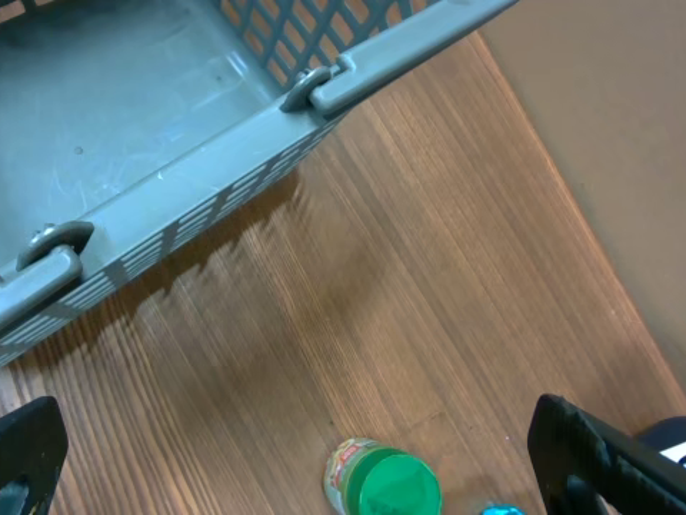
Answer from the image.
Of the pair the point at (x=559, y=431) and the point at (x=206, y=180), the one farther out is the point at (x=206, y=180).
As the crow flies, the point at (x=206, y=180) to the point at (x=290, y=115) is 3.9 cm.
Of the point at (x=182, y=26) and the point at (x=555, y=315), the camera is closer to the point at (x=182, y=26).
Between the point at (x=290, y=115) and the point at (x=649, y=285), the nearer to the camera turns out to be the point at (x=290, y=115).
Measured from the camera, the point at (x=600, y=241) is 57.9 cm away.
